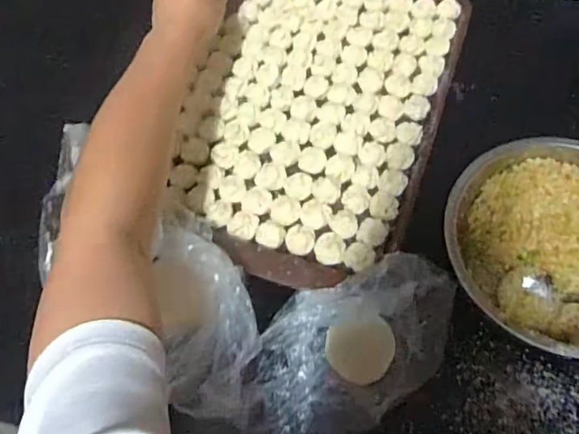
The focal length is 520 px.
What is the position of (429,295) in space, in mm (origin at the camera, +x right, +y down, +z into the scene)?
(124, 69, 453)

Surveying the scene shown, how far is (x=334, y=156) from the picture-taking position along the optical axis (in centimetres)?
52.0

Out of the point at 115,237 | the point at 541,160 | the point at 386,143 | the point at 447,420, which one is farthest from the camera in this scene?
the point at 386,143

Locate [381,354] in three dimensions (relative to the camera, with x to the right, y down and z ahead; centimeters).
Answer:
(7.8, 11.7, 43.7)

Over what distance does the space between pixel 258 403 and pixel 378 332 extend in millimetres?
117

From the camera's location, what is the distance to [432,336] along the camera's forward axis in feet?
1.446

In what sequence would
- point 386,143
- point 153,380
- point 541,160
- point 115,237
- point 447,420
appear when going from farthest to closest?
point 386,143
point 541,160
point 447,420
point 115,237
point 153,380

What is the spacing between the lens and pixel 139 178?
1.200 ft

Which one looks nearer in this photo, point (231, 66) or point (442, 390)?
point (442, 390)

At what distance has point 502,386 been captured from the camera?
1.388 feet

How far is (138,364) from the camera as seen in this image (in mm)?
283

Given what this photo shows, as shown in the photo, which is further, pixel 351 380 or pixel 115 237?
pixel 351 380

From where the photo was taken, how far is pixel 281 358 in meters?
0.434

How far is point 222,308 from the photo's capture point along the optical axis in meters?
0.408

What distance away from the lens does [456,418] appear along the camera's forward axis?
1.357 feet

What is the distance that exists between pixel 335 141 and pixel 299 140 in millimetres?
37

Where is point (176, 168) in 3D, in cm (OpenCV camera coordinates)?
(-11.1, -4.8, 52.3)

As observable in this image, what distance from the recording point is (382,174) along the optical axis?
1.661 feet

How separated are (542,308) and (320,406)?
0.211 metres

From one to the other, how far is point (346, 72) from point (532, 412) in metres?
0.376

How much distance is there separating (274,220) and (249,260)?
46 millimetres

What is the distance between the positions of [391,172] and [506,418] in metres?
0.241
